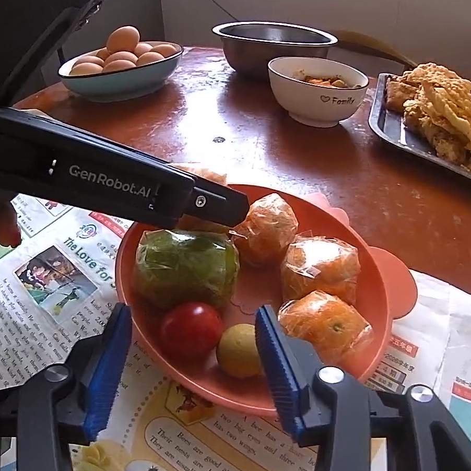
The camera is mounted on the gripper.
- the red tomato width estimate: 1 inch
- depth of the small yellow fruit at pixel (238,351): 5 inches
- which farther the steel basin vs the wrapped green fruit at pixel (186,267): the steel basin
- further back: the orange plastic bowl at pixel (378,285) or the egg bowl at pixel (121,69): the egg bowl
